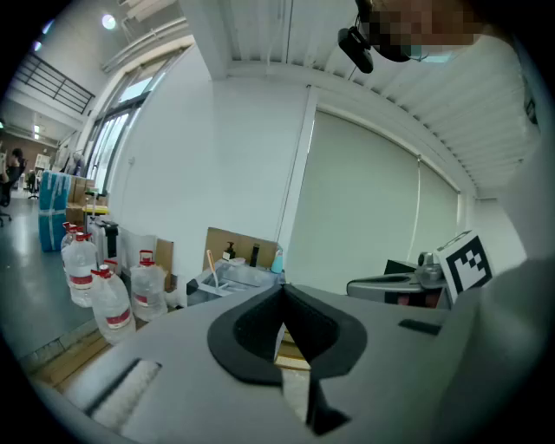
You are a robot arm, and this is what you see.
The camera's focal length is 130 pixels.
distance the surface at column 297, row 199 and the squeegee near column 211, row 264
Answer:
Somewhere around 75.0 centimeters.
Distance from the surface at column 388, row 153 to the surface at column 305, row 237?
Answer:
Roughly 143.7 centimeters.
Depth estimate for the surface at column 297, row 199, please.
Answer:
The depth is 100.5 centimeters.
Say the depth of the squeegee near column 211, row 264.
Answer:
Estimated at 68.4 centimeters.
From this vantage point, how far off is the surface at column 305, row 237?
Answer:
About 114.2 centimeters from the camera.
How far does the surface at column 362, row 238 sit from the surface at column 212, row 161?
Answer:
Estimated: 157.6 centimeters.
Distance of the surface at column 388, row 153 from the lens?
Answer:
Maybe 118.2 centimeters.
